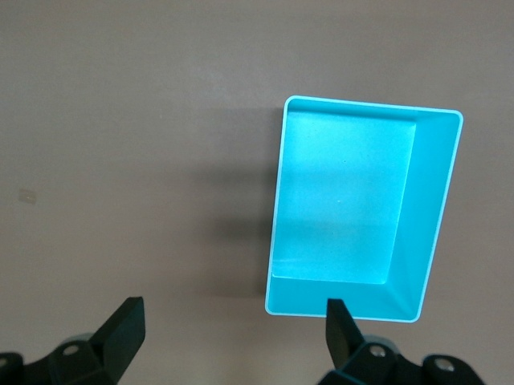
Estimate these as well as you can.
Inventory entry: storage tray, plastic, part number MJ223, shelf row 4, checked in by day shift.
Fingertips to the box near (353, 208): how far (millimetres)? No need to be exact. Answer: 416 mm
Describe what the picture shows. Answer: An empty, bright blue rectangular tray sits on a plain greyish-brown surface, with two black gripper fingers visible at the bottom edge.
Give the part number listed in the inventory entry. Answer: The part number is MJ223.
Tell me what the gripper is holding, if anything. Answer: It isn't holding anything.
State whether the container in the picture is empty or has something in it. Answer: The container is empty.
